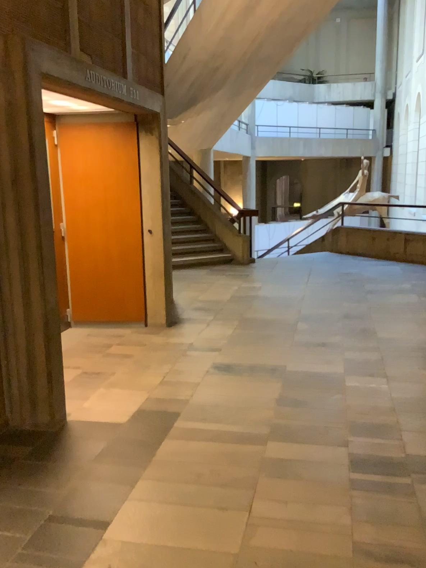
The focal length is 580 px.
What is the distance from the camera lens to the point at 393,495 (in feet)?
8.82

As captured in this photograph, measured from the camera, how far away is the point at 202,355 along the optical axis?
4751 mm

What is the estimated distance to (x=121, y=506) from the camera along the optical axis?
2.66 m

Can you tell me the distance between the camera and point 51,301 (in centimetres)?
347

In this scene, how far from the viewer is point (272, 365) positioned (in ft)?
14.7

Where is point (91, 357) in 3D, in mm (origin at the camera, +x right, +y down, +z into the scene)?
(-1016, 618, 4811)

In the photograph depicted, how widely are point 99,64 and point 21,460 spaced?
130 inches

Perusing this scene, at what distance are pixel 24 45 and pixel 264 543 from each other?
2835 millimetres

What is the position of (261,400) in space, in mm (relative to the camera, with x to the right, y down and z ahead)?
(324, 780, 3830)

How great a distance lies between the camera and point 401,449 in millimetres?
3124

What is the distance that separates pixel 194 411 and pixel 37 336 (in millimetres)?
1086

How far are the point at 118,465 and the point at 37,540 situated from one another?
2.23 feet

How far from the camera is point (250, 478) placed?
2.87m

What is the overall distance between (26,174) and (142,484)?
5.92 feet

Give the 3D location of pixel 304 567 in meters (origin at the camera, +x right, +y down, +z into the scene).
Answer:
(0.35, 1.10, 2.21)

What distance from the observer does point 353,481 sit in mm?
2818

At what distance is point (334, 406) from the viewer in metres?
3.72
